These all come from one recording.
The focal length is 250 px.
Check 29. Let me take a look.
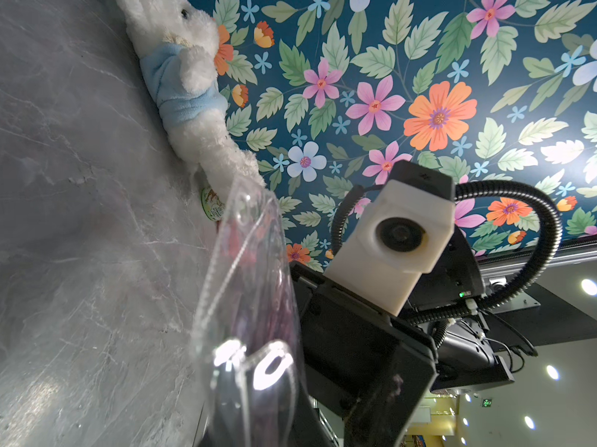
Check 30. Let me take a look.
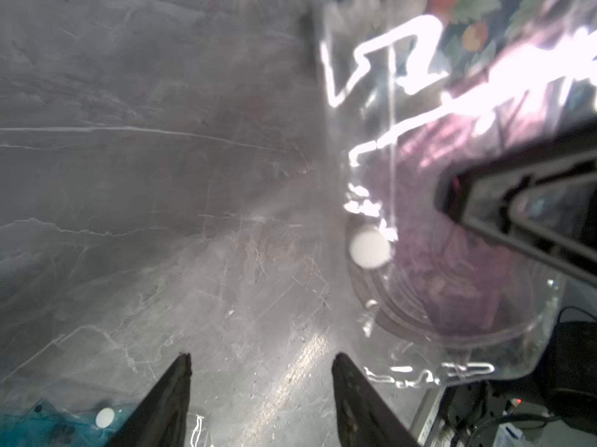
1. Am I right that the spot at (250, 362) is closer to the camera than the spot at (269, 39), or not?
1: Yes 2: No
1
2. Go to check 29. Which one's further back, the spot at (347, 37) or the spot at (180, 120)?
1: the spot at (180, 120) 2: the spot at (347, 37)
2
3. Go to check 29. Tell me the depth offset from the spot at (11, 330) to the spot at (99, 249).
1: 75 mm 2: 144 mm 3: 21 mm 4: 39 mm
1
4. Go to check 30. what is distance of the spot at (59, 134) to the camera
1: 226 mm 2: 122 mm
1
